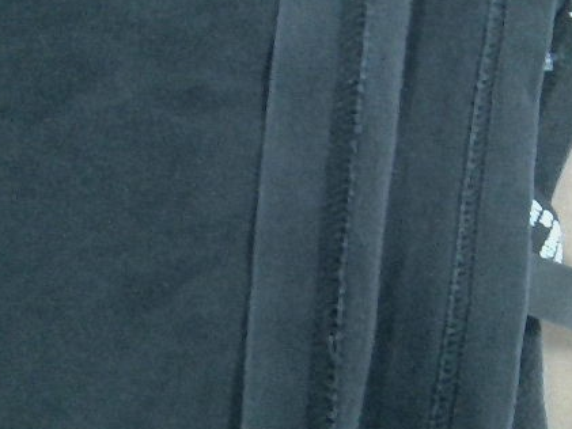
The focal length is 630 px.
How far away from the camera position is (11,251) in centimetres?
14.4

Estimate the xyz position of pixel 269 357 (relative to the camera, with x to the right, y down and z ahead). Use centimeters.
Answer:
(-0.4, 3.4, 14.9)

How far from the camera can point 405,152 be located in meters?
0.167

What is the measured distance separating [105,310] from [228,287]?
2.9cm

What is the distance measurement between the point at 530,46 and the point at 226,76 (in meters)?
0.085

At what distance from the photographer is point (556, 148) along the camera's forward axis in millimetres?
181

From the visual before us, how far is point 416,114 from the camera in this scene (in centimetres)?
17.0

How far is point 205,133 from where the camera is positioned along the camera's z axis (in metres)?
0.155

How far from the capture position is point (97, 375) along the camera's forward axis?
14.6cm

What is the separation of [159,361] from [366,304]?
0.168ft

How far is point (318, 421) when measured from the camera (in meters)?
0.146

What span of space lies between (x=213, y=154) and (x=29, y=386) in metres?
0.068

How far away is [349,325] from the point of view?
5.88 inches

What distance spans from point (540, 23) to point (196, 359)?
13.1cm

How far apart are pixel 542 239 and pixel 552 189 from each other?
20 millimetres

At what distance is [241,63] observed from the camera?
0.159 meters

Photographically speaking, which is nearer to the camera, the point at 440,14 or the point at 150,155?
the point at 150,155

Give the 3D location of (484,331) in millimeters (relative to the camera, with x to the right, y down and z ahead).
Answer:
(51, 30, 161)

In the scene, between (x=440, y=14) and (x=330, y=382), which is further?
(x=440, y=14)

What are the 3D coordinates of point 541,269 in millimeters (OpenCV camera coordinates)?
(69, 15, 166)
